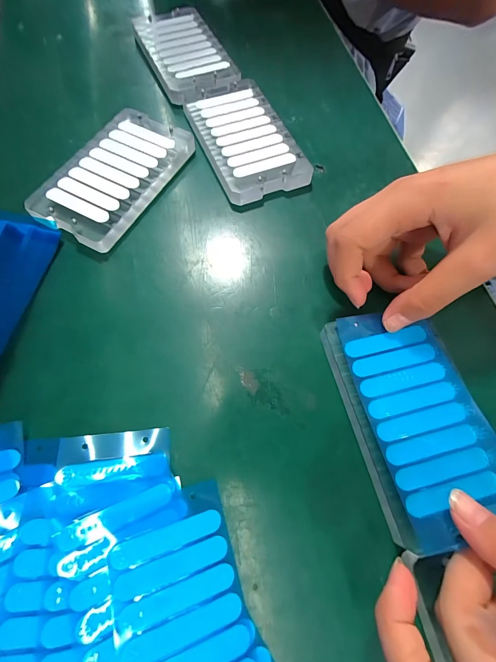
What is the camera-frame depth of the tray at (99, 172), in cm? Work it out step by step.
Opposite edges: (156, 121), (61, 230)
Physical size across the view ~ 11.1 cm
Size in pixels = sqrt((156 - 61)**2 + (230 - 121)**2) = 145 px
Focal length ~ 310 px
Depth = focal length * physical size / size in pixels = 310 * 11.1 / 145 = 23.7 cm
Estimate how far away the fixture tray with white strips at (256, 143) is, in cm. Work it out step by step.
Opposite edges: (230, 83), (288, 192)
Physical size across the view ~ 10.2 cm
Size in pixels = sqrt((288 - 230)**2 + (192 - 83)**2) = 123 px
Depth = focal length * physical size / size in pixels = 310 * 10.2 / 123 = 25.7 cm
